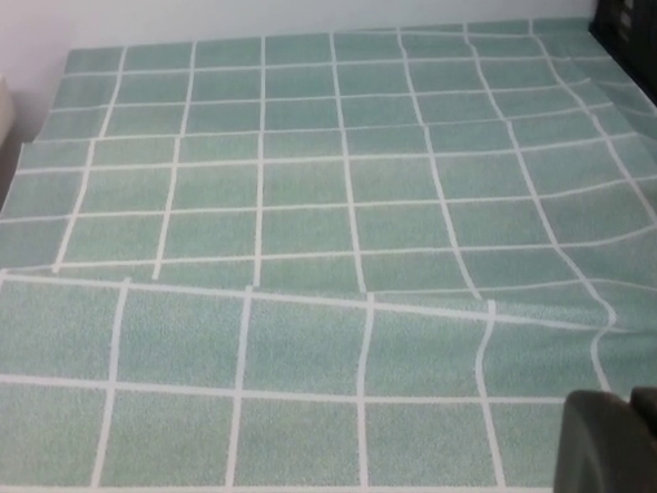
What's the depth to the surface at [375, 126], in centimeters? Its depth is about 48.6 centimeters.
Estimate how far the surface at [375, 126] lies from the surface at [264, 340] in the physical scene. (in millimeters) Roughly 202 millimeters.
